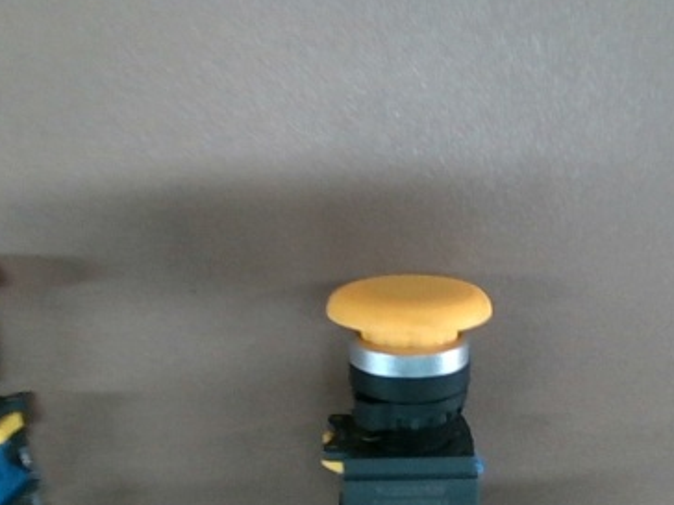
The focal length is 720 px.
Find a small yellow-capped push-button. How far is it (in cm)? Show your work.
Position in the image: (404, 315)
Endpoints: (328, 313), (491, 313)
Apparent span = 491 - 328 = 163 px
Actual span: about 3.9 cm
Distance from the camera = focal length * actual span / apparent span = 720 * 3.9 / 163 = 17.2 cm
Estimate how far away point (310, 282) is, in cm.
18.8
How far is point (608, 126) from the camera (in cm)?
18.4
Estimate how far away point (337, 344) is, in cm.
19.3
